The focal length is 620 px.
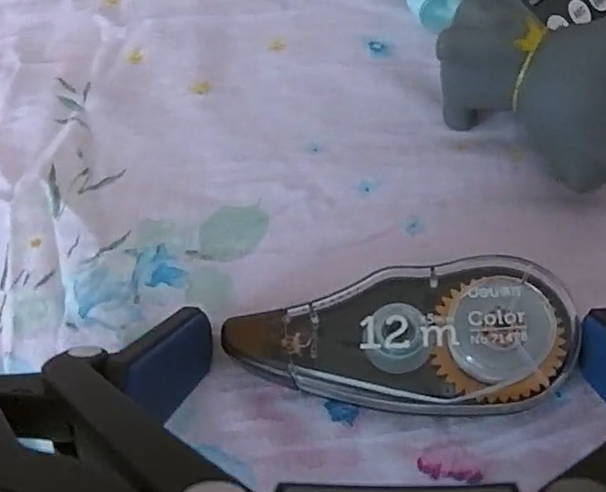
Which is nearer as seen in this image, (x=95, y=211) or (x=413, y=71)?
(x=95, y=211)

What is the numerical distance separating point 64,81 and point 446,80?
14.1 centimetres

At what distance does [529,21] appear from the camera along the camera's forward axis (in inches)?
6.14

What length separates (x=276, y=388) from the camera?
0.485 feet

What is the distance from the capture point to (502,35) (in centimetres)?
15.5

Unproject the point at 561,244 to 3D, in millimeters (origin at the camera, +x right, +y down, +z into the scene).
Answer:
(71, 1, 161)

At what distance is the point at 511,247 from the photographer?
0.162 m

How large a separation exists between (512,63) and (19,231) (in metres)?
0.156

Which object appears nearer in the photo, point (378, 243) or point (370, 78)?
point (378, 243)

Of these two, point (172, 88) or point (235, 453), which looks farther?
point (172, 88)

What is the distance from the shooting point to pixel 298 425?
144 millimetres

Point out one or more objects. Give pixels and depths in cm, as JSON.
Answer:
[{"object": "correction tape", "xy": [416, 343], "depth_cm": 13.5}]

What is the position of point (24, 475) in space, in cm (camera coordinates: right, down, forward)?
(-3.4, 2.8, 6.5)

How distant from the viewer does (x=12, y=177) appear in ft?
0.634

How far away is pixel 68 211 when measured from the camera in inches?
7.21

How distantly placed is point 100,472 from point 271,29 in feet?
0.619

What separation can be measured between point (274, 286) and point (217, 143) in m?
0.055

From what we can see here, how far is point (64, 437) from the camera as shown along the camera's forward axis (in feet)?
0.312
